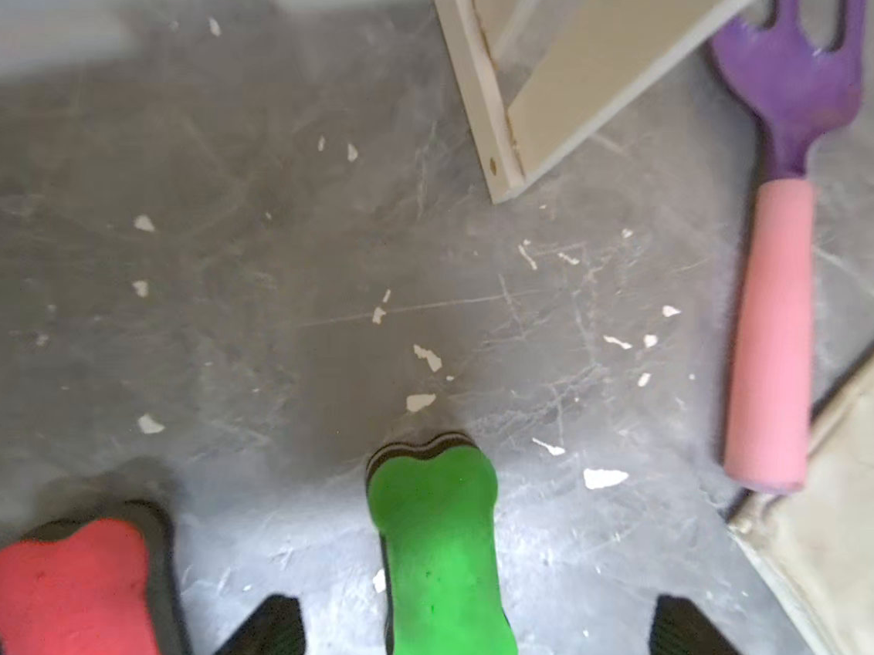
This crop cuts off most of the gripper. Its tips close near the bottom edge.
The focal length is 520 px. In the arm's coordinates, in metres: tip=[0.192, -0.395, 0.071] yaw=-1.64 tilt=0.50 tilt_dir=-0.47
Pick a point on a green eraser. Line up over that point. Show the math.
Green eraser: at (431, 494)
Spot straight below the gripper: (427, 514)
Error right in the image ≈ 0.002 m
Error up in the image ≈ 0.006 m
Image right, in the arm's axes = (cos(yaw), sin(yaw)) = (cos(-1.64), sin(-1.64)) = (-0.069, -0.998)
Image up, in the arm's axes = (-sin(yaw), cos(yaw)) = (0.998, -0.069)
Move = error right * image right + error up * image up = 0.002 * (-0.069, -0.998) + 0.006 * (0.998, -0.069) = (0.006, -0.002) m
New position = tip + move = (0.192, -0.395) + (0.006, -0.002) = (0.198, -0.397) m
Length of the move = sqrt(0.006^2 + (-0.002)^2) = 0.006 m
Already lined up (within 0.02 m)? 0.006 < 0.02, so yes
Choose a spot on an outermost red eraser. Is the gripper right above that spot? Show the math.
Outermost red eraser: at (60, 590)
Spot straight below the gripper: (427, 514)
Error right in the image ≈ -0.096 m
Error up in the image ≈ -0.011 m
Image right, in the arm's axes = (cos(yaw), sin(yaw)) = (cos(-1.64), sin(-1.64)) = (-0.069, -0.998)
Image up, in the arm's axes = (-sin(yaw), cos(yaw)) = (0.998, -0.069)
Move = error right * image right + error up * image up = -0.096 * (-0.069, -0.998) + (-0.011) * (0.998, -0.069) = (-0.004, 0.097) m
New position = tip + move = (0.192, -0.395) + (-0.004, 0.097) = (0.188, -0.298) m
Length of the move = sqrt((-0.004)^2 + 0.097^2) = 0.097 m
Lined up (within 0.02 m)? 0.097 >= 0.02, so no
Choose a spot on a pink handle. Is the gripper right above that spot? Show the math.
Pink handle: at (766, 449)
Spot straight below the gripper: (427, 514)
Error right in the image ≈ 0.117 m
Error up in the image ≈ 0.012 m
Image right, in the arm's axes = (cos(yaw), sin(yaw)) = (cos(-1.64), sin(-1.64)) = (-0.069, -0.998)
Image up, in the arm's axes = (-sin(yaw), cos(yaw)) = (0.998, -0.069)
Move = error right * image right + error up * image up = 0.117 * (-0.069, -0.998) + 0.012 * (0.998, -0.069) = (0.004, -0.118) m
New position = tip + move = (0.192, -0.395) + (0.004, -0.118) = (0.196, -0.513) m
Length of the move = sqrt(0.004^2 + (-0.118)^2) = 0.118 m
Lined up (within 0.02 m)? 0.118 >= 0.02, so no
